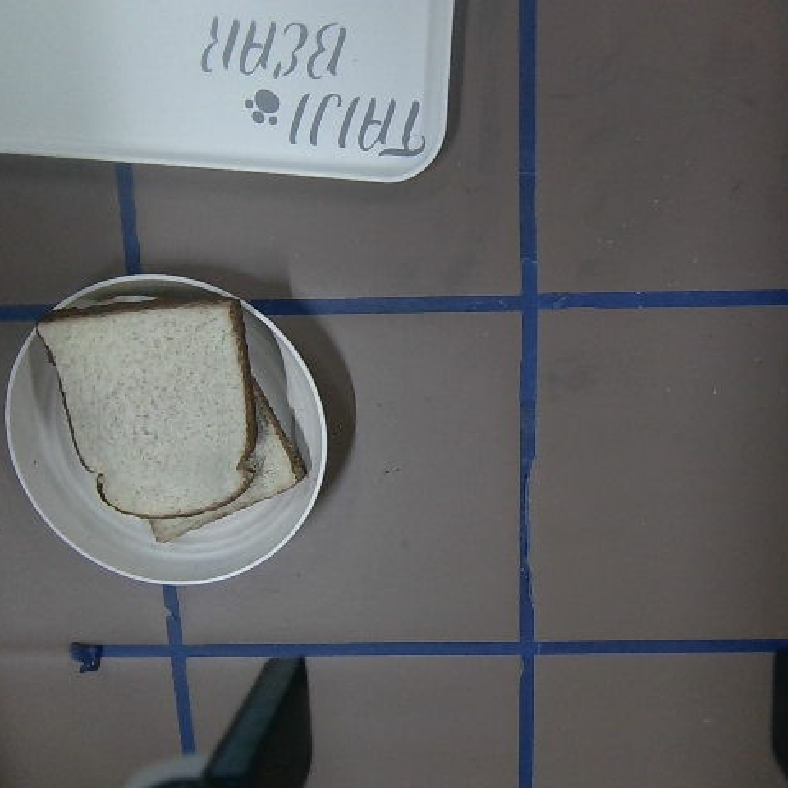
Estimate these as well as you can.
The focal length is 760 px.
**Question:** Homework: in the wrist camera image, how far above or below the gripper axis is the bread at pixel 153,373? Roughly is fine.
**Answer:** up 0.04m

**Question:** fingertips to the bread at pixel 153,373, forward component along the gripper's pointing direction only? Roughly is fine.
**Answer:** 0.29m

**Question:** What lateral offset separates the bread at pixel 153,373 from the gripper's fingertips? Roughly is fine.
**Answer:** left 0.20m

